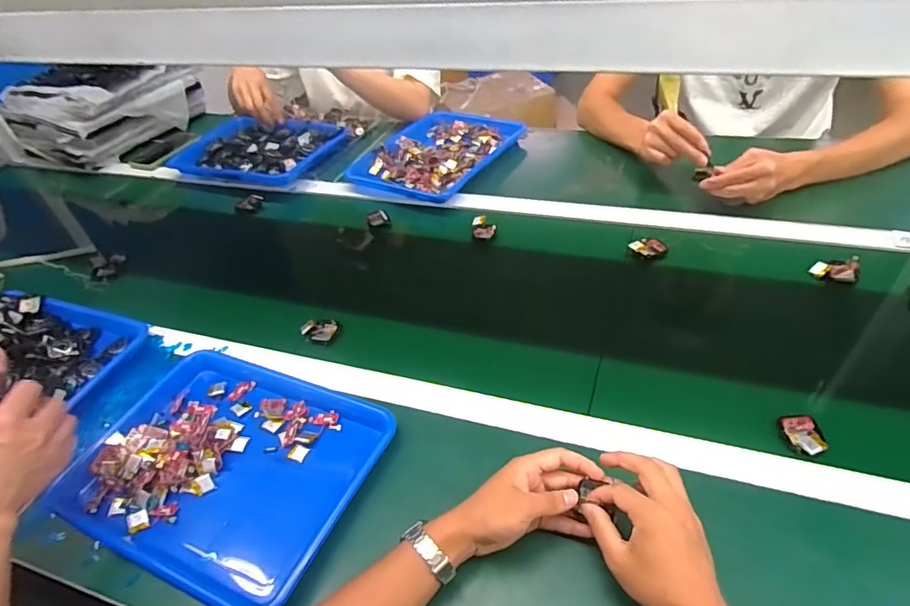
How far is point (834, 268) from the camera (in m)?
0.690
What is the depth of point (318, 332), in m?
0.728
